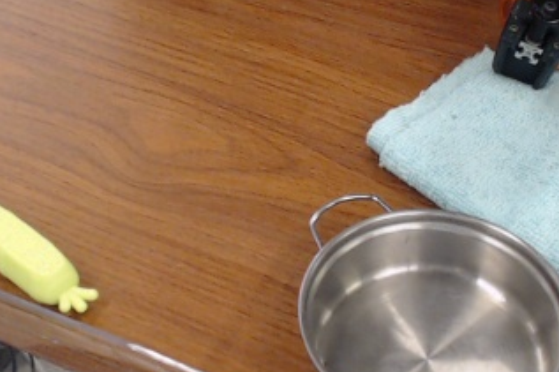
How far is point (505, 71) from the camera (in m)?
0.502
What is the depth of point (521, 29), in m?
0.466
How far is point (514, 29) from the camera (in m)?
0.468
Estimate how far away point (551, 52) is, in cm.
46.9
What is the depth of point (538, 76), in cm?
48.6
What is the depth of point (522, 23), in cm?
46.3
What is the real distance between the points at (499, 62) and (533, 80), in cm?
1.7
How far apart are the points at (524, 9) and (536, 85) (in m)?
0.044
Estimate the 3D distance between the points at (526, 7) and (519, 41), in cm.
1.6
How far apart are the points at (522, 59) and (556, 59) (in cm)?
2.3
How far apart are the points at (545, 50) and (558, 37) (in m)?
0.010
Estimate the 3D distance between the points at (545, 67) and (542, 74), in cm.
0.6
